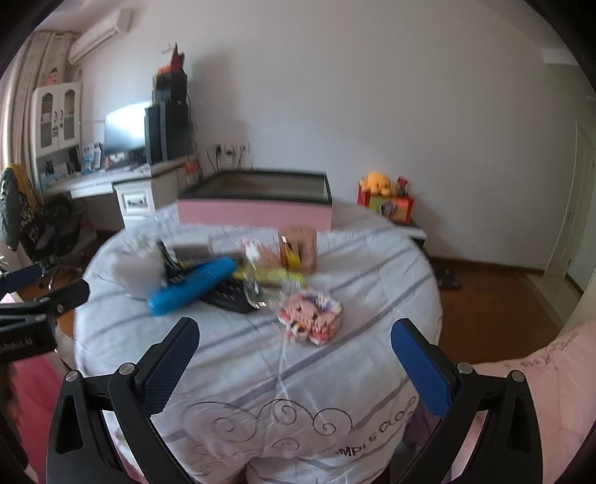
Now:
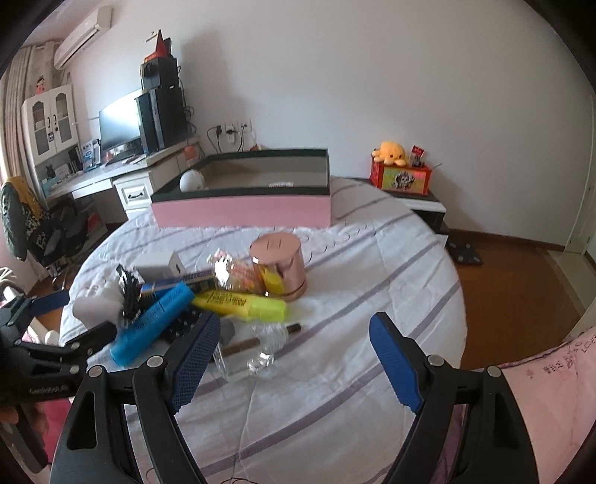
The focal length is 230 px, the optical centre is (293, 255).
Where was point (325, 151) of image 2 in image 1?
[323, 175]
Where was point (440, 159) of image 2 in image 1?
[423, 188]
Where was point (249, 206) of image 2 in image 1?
[266, 210]
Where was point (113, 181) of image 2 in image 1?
[114, 186]
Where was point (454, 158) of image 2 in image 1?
[436, 188]
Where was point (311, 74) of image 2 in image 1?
[310, 105]
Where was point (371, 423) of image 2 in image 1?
[378, 352]
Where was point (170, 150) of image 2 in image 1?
[172, 162]
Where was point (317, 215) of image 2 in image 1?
[321, 221]
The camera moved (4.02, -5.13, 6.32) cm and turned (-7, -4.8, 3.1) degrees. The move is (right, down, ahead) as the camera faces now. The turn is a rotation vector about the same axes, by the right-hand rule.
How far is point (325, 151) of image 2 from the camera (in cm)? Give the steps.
Same point in image 1: (323, 175)
Lens distortion: too large to triangulate
Estimated depth ≈ 44.9 cm
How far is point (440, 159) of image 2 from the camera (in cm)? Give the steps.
Same point in image 1: (423, 188)
Lens distortion: too large to triangulate
Estimated depth ≈ 114.4 cm
